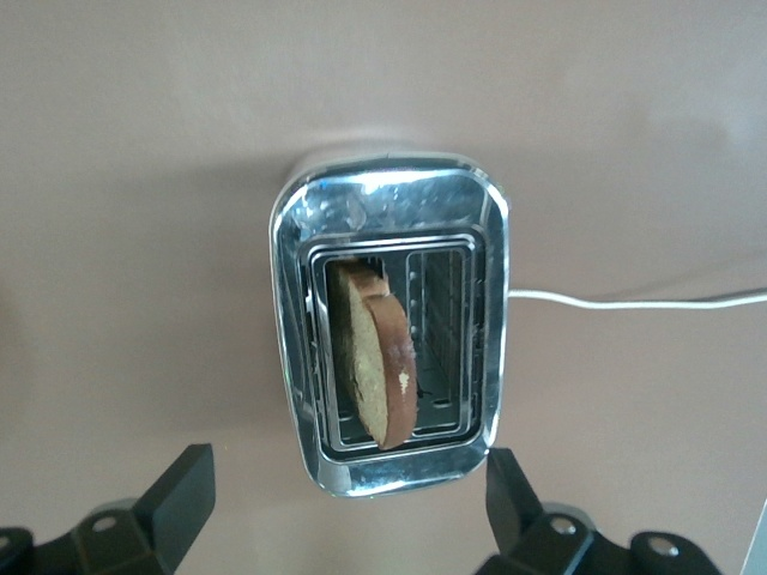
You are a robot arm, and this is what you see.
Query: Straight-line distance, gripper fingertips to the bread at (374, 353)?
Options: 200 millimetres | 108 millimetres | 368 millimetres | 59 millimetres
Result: 108 millimetres
